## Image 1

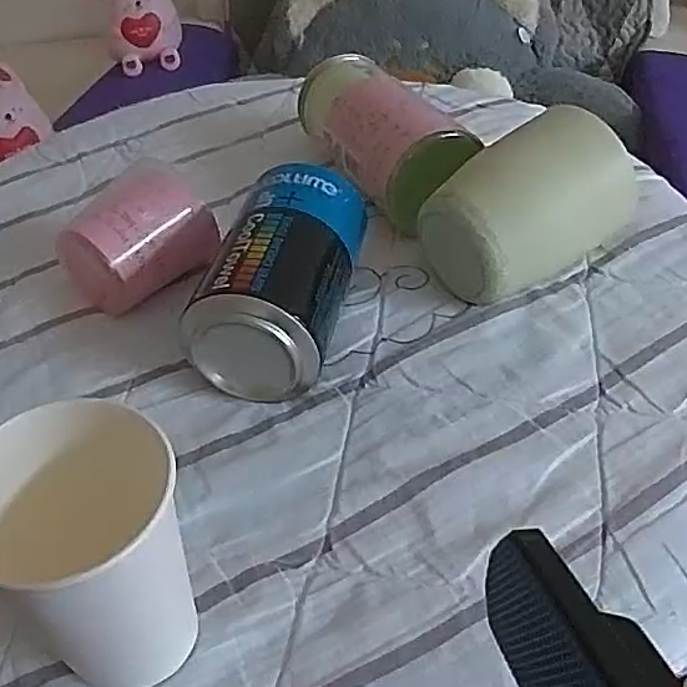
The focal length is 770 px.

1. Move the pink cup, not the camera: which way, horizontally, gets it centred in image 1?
right
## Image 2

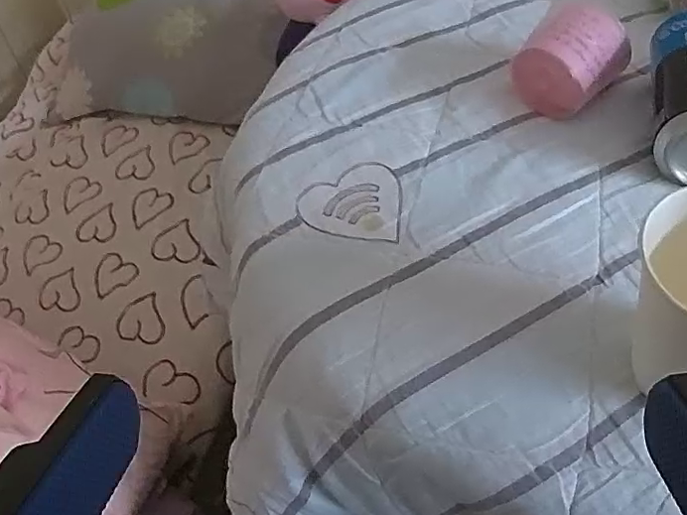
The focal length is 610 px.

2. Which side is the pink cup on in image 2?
right
